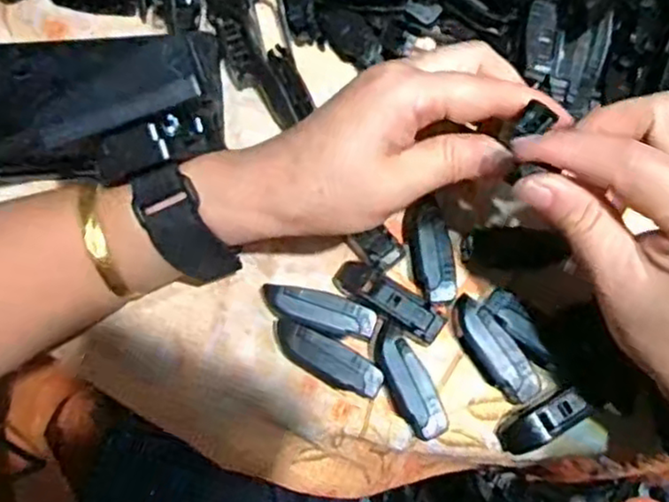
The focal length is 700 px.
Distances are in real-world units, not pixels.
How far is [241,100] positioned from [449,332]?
164 mm

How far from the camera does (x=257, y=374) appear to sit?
1.085 ft

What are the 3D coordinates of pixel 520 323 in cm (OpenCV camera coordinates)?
(8.8, 3.4, 32.9)

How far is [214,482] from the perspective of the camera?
18.44 inches

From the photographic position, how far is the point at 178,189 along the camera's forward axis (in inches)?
10.98

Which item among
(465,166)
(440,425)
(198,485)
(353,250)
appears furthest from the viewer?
(198,485)

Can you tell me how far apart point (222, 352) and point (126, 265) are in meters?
0.06

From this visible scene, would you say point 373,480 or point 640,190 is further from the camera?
point 373,480

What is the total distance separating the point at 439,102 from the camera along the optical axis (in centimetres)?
27.0

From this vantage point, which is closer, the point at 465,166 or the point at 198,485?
the point at 465,166

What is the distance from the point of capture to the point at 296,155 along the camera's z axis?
0.902 feet

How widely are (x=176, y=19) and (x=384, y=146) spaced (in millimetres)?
166

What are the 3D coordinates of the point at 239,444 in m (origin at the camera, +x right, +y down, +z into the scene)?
(-0.047, 0.096, 0.346)

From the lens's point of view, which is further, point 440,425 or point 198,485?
point 198,485

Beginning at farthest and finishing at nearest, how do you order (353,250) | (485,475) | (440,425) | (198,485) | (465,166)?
(485,475) → (198,485) → (353,250) → (440,425) → (465,166)

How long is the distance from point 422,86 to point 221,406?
0.589 ft

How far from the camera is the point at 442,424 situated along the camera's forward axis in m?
0.32

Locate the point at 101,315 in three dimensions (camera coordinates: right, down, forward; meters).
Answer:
(-0.109, 0.030, 0.325)

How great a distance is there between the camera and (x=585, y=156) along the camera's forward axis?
23.5 cm

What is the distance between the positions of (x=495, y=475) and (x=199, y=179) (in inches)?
35.52

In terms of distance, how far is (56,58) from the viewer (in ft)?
1.22

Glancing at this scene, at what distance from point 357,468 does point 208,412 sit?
0.09m

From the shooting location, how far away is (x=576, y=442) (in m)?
0.33
